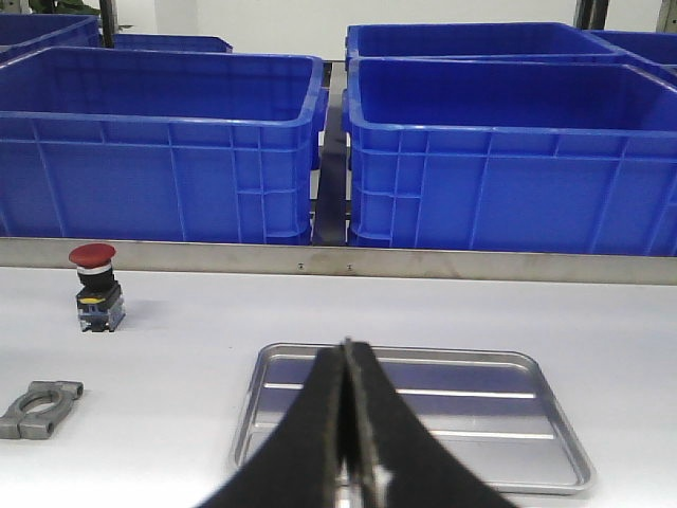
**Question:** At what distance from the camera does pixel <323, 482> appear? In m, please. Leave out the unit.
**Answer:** 0.07

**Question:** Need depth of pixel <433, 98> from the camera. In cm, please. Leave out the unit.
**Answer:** 79

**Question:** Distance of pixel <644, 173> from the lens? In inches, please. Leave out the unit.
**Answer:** 21

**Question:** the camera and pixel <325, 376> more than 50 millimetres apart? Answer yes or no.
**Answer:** Yes.

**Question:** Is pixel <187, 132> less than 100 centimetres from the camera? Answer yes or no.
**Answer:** Yes.

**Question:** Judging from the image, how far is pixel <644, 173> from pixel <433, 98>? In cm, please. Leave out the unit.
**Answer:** 34

